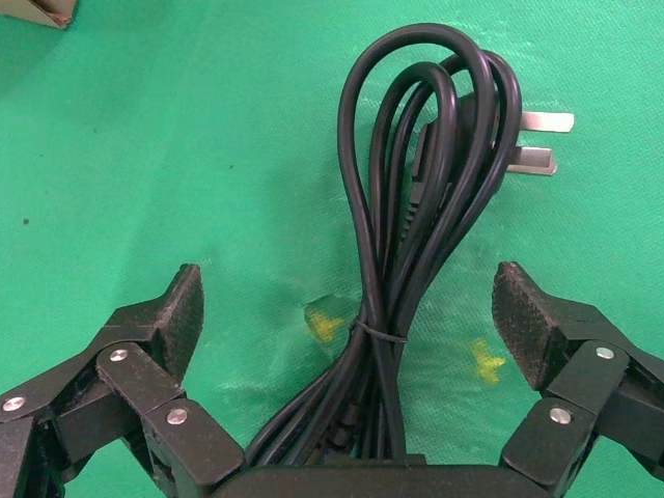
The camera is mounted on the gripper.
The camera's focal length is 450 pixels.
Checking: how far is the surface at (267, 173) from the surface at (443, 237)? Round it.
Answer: Approximately 8 cm
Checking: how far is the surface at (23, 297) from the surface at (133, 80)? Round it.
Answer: Approximately 11 cm
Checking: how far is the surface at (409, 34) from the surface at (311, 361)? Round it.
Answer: Approximately 13 cm
